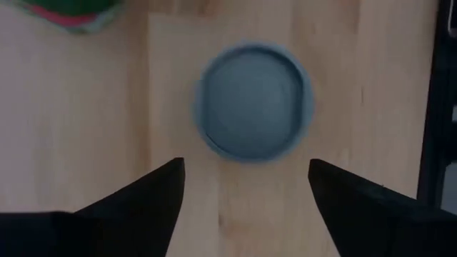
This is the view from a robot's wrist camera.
the small blue-grey-topped can less than 0.1 meters from the end effector fingertips

yes

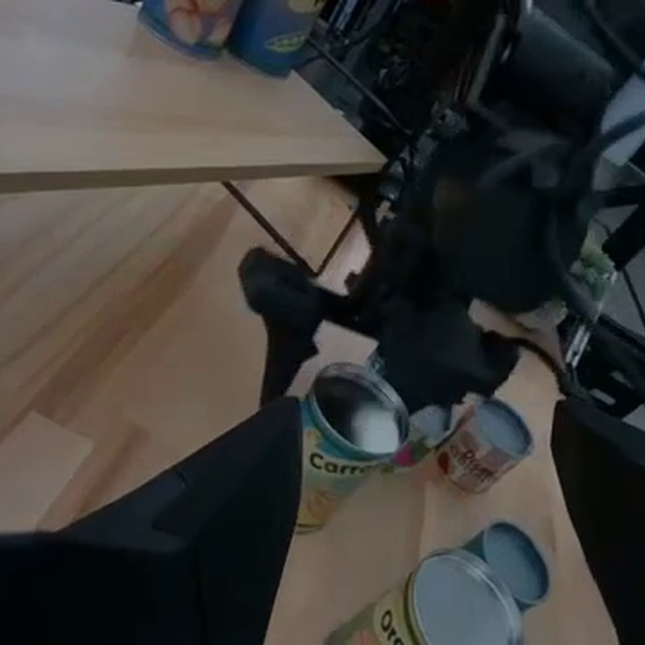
the smaller blue-grey topped can @ (x=500, y=545) less than 0.2 meters from the end effector fingertips

no

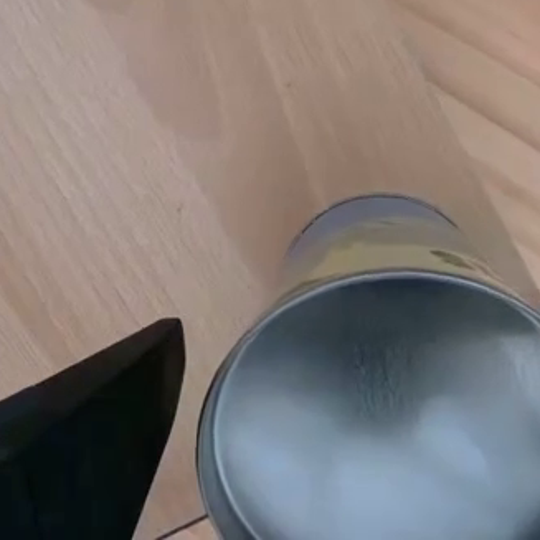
the wider silvery-topped can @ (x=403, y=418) less than 0.05 meters from the end effector fingertips

yes

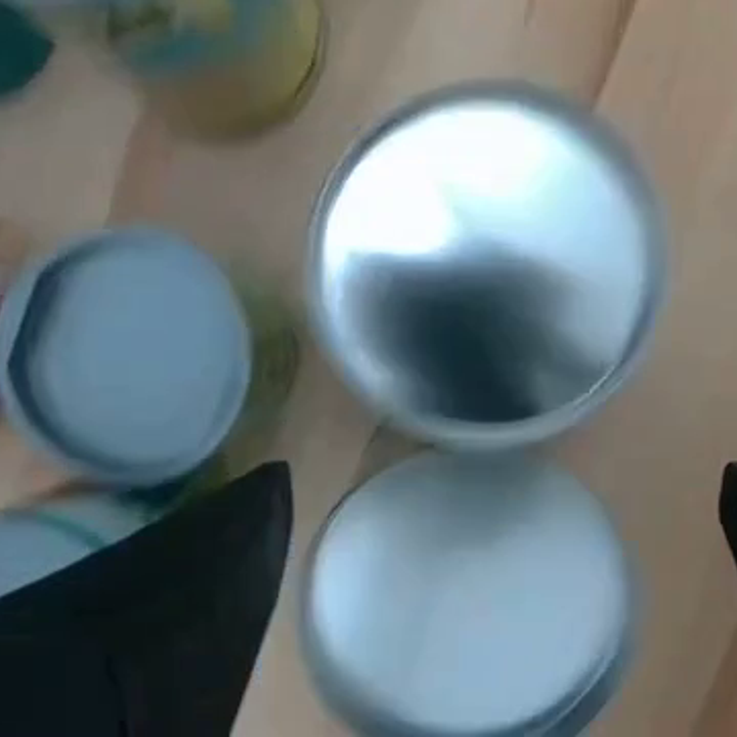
the wider silvery-topped can @ (x=488, y=265) less than 0.02 meters from the end effector fingertips

no

